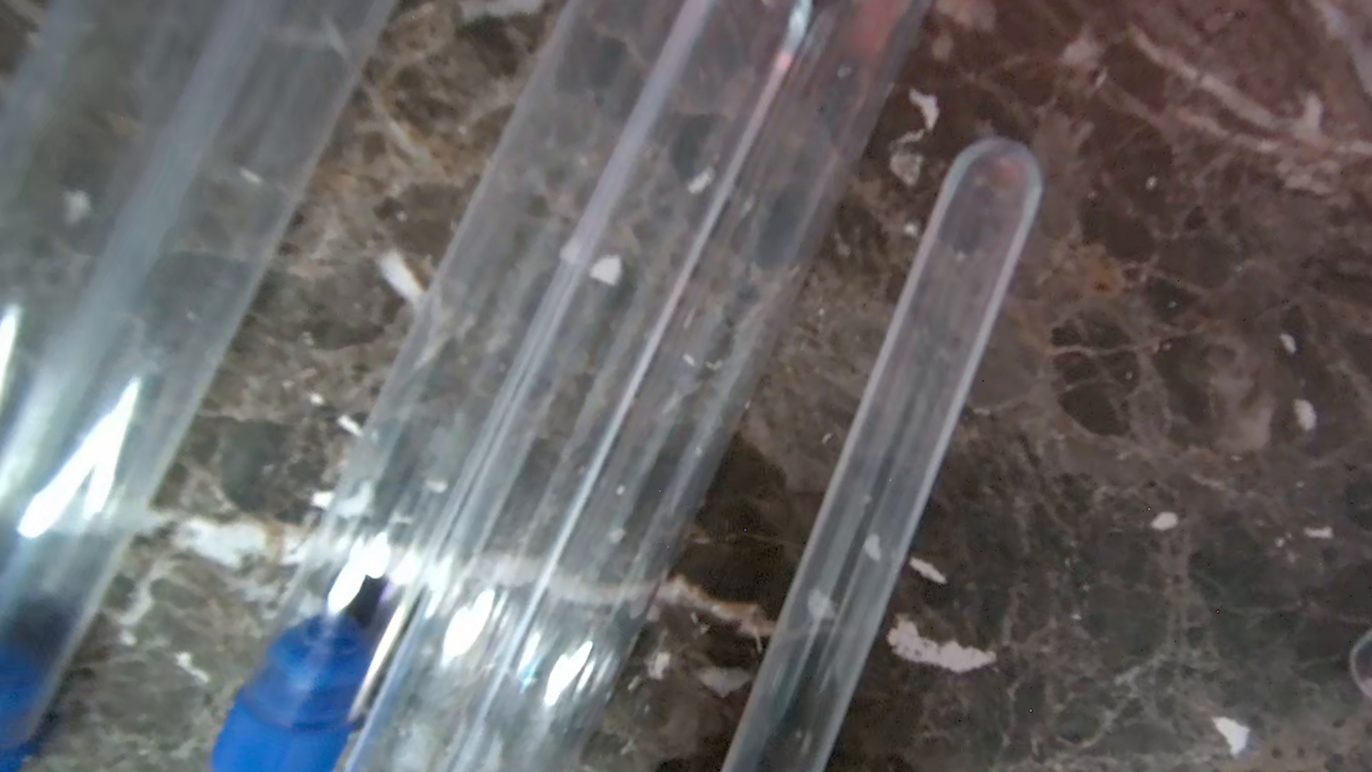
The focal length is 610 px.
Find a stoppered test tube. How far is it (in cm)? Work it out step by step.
Position in the image: (988, 202)
Endpoints: (809, 538), (898, 572)
Span in the image = sqrt((898 - 809)^2 + (572 - 538)^2) = 95 px
Real span: about 1.6 cm
Distance = focal length * real span / span in the image = 610 * 1.6 / 95 = 10.3 cm
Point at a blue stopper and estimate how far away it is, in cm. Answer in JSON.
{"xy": [285, 732], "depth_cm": 8.5}
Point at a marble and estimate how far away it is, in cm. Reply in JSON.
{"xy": [1322, 368], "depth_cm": 10.3}
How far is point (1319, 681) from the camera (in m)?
0.111
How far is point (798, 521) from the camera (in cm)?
9.9
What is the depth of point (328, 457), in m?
0.092
